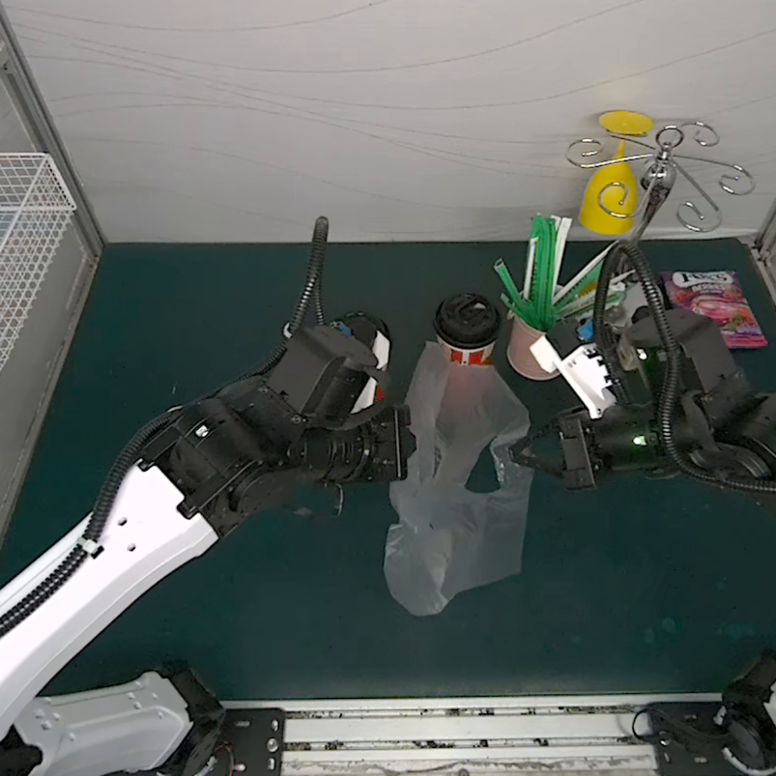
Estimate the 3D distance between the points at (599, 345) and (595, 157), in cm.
40.6
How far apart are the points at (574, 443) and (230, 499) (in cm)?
29.3
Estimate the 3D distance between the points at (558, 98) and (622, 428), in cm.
59.9
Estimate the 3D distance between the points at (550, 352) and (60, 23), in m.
0.797
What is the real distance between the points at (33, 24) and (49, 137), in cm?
17.0
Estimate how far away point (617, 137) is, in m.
0.997
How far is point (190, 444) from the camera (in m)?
0.476
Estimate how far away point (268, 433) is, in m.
0.523
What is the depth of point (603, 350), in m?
0.634
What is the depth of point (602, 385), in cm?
64.0
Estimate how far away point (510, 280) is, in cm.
97.2
